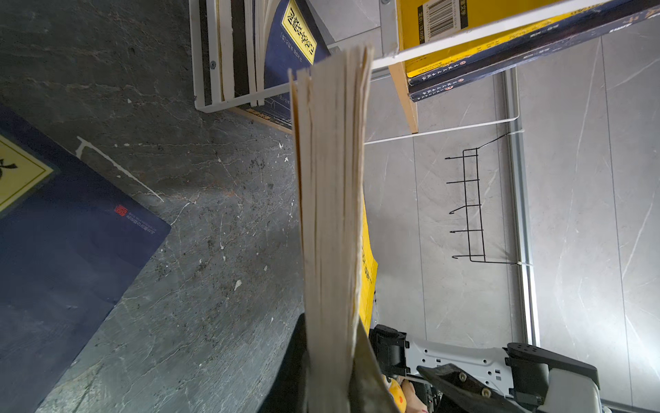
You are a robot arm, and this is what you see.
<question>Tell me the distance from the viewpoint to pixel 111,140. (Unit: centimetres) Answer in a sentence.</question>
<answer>The range from the camera to pixel 111,140 is 17.9 centimetres.</answer>
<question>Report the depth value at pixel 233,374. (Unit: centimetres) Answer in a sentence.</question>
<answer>The estimated depth of pixel 233,374 from the camera is 27.1 centimetres.</answer>
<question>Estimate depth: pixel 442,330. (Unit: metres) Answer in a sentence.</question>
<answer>The estimated depth of pixel 442,330 from the camera is 0.816 metres.</answer>
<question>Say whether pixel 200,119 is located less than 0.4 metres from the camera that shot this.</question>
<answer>yes</answer>
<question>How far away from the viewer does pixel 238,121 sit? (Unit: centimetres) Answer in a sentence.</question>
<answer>From the lens, pixel 238,121 is about 30.2 centimetres away.</answer>
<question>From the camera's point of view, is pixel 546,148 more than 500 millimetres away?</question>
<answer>yes</answer>
